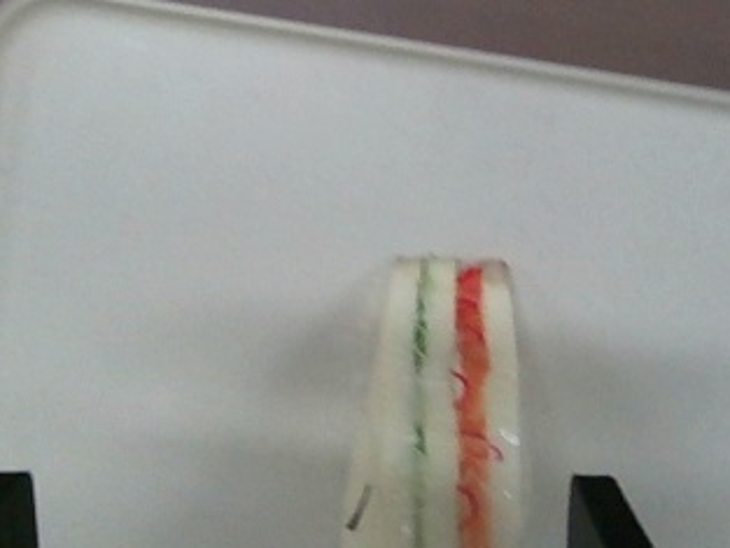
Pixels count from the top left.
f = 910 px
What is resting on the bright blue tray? The tray is white or pale grey rather than bright blue, and a sandwich is resting on it.
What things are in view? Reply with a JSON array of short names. ["sandwich", "tray", "brown surface", "black gripper fingers"]
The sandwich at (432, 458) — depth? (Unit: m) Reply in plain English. The sandwich at (432, 458) sits about 0.335 m away.
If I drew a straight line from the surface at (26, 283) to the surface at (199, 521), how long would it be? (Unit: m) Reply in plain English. Roughly 0.122 m.
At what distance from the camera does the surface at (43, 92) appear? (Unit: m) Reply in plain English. 0.362 m, roughly.
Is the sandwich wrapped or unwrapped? The sandwich appears to be wrapped in clear plastic.
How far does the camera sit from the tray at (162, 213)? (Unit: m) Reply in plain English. About 0.370 m.
